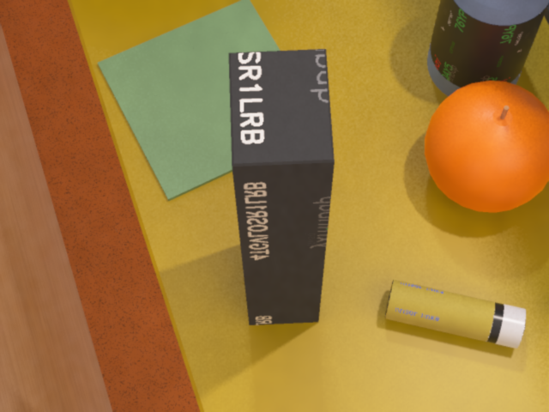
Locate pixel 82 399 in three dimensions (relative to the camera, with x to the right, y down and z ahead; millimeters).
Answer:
(-189, 190, 1014)

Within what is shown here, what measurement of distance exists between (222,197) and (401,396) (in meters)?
0.147

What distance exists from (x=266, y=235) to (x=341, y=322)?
0.432 ft

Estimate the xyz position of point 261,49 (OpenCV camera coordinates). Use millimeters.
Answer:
(-8, -93, 614)

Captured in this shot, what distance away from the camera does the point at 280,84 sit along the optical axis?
0.384 metres

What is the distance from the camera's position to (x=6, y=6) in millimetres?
1545

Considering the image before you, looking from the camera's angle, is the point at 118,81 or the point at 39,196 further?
the point at 39,196

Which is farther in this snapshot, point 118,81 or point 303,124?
point 118,81

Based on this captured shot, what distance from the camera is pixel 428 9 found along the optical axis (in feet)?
2.059

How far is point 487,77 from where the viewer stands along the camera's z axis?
573 millimetres

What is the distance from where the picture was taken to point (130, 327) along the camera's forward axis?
134.2cm

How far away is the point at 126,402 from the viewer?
4.273 feet

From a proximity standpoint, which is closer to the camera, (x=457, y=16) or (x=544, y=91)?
(x=457, y=16)

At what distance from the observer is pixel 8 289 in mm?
762

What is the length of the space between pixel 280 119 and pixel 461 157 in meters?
0.175

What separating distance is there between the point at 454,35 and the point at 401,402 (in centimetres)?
19.6

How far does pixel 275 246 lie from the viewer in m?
0.445
